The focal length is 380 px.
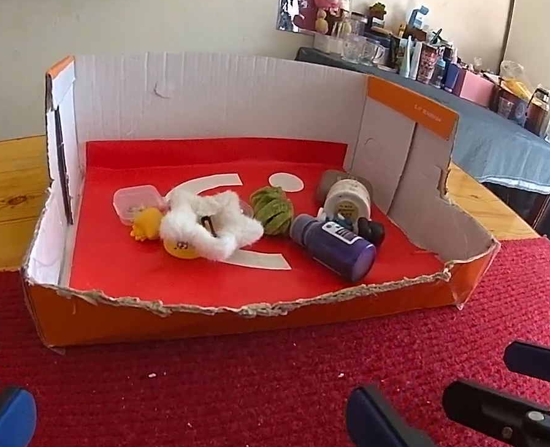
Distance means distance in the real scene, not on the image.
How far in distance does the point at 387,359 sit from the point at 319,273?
71mm

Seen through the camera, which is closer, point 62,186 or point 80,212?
point 62,186

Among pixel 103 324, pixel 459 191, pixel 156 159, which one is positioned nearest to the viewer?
pixel 103 324

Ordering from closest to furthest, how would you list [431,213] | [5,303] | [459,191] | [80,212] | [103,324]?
1. [103,324]
2. [5,303]
3. [80,212]
4. [431,213]
5. [459,191]

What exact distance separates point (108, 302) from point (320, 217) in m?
0.174

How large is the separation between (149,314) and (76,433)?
6.3 centimetres

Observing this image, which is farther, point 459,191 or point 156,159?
point 459,191

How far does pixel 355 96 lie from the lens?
0.363 metres

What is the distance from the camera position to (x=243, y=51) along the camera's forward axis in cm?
126.2

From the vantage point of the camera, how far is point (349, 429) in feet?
0.343

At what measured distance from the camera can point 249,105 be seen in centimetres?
33.9

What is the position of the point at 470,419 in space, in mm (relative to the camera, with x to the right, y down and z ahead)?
(88, 76, 128)

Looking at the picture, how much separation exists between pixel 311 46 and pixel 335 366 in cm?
138.7

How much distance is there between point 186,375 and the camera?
6.38 inches

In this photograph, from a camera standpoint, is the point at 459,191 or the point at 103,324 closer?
the point at 103,324

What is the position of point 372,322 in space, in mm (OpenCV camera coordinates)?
(61, 58, 220)

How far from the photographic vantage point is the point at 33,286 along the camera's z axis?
128 millimetres

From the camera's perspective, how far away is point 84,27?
99.3cm

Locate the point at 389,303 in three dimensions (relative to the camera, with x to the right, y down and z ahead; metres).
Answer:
(0.068, 0.044, 0.211)

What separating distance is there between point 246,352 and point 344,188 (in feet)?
0.493

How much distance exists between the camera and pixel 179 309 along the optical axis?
5.53 inches

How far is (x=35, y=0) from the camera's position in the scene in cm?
86.5

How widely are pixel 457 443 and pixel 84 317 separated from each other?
0.641 ft
